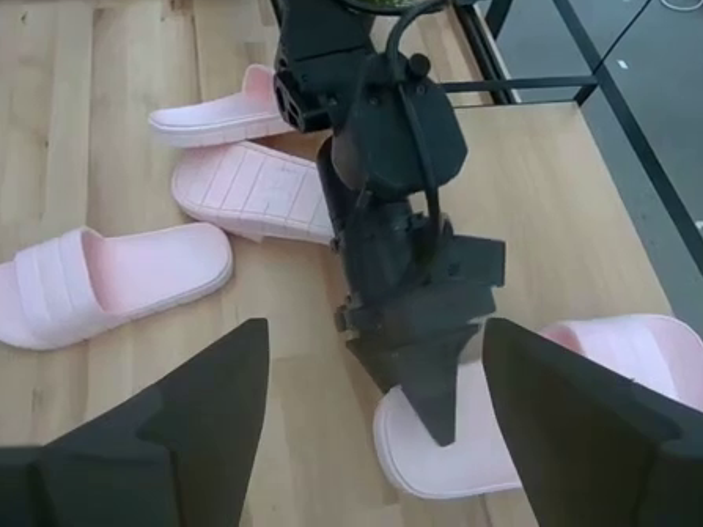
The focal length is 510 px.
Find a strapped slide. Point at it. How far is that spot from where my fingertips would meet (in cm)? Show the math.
Where the fingertips would meet: at (384, 335), depth ≈ 10.9 cm
Strapped slide: at (85, 282), depth ≈ 47.1 cm
Ahead = object depth - fingertip depth = 47.1 - 10.9 = 36.2 cm
Right of the fingertips ≈ -24.1 cm
Down from the fingertips ≈ 1.3 cm
Distance = √(ahead² + right² + down²) = √(36.2² + (-24.1)² + 1.3²) = 43.5 cm
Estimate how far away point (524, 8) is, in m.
2.025
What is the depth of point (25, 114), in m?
0.627
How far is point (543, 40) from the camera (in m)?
1.950
